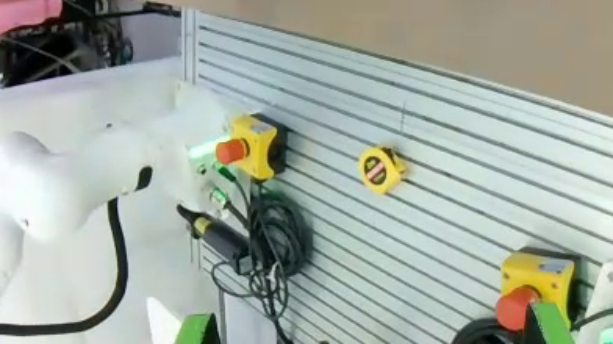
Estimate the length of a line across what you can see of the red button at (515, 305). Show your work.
Physical size ≈ 4.7 cm
Endpoints: (505, 326), (526, 286)
Size in pixels = √((526 − 505)² + (326 − 286)²) = 45 px
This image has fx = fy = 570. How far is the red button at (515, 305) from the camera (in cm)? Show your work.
Depth = focal length × physical size / size in pixels = 570 × 4.7 / 45 = 59.5 cm
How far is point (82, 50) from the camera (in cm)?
354.7
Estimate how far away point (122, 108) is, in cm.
195.5
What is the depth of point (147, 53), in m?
2.909
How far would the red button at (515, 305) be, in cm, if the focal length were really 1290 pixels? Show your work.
Depth = focal length × physical size / size in pixels = 1290 × 4.7 / 45 = 134.7 cm
